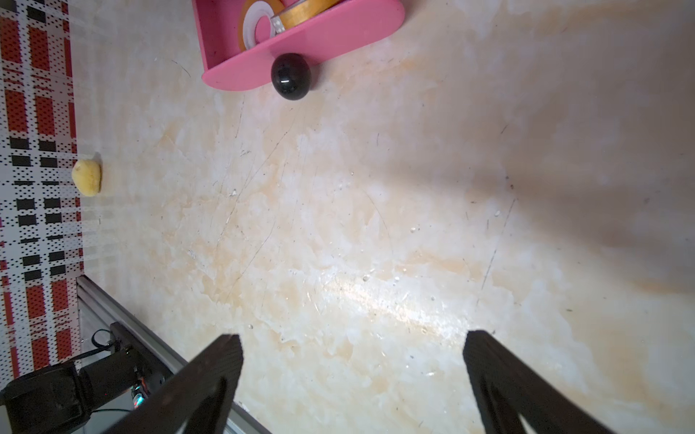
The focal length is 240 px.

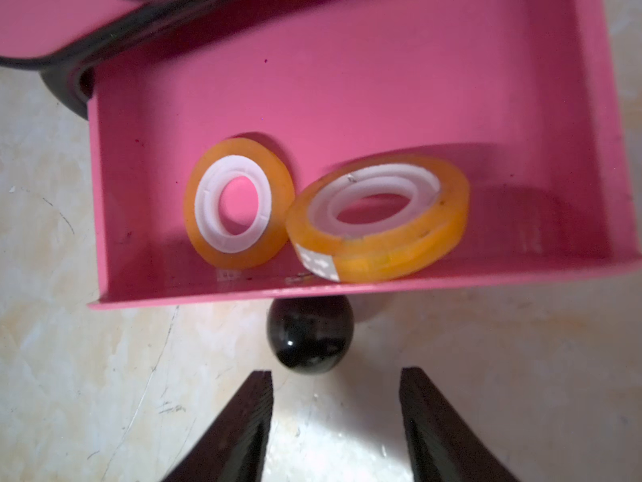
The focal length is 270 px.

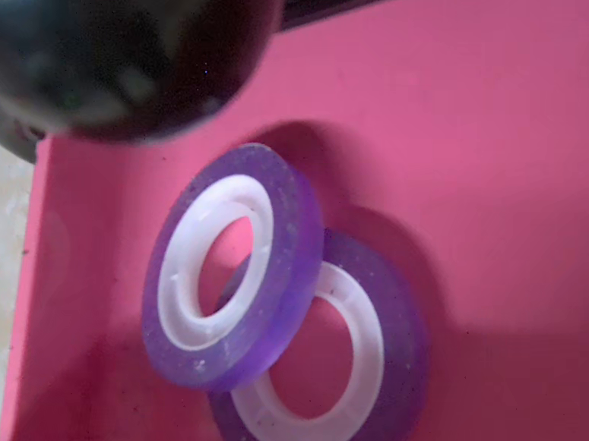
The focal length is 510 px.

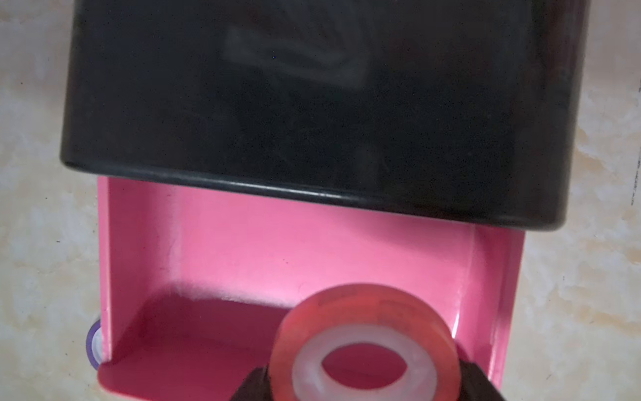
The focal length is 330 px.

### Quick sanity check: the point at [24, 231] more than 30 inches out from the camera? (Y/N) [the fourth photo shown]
N

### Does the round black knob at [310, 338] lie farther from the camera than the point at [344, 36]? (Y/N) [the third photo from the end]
N

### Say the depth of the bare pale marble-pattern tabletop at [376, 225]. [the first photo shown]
Somewhere near 7.6 inches.

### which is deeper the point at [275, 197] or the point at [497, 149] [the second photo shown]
The point at [275, 197] sits farther back.

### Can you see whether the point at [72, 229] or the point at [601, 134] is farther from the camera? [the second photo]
Farther: the point at [72, 229]

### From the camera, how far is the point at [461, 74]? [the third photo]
Roughly 4.1 inches from the viewpoint.

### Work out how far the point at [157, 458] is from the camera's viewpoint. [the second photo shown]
Roughly 5.6 inches from the viewpoint.

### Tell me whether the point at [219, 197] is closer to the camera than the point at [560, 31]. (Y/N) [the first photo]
N

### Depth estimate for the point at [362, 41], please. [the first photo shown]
The depth is 7.1 inches.

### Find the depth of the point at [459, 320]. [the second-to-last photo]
It's about 3.9 inches away.

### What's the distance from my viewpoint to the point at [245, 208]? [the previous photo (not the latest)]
It's about 4.6 inches away.

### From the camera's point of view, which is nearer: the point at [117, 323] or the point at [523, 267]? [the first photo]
The closer one is the point at [523, 267].

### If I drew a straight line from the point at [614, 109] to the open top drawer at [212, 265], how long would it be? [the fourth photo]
That's roughly 12.2 inches.

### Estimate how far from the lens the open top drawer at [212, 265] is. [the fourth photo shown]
Looks like 7.1 inches.

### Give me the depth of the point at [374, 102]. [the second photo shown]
It's about 4.1 inches away.

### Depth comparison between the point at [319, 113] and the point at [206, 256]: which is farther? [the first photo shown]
The point at [206, 256] lies farther out.

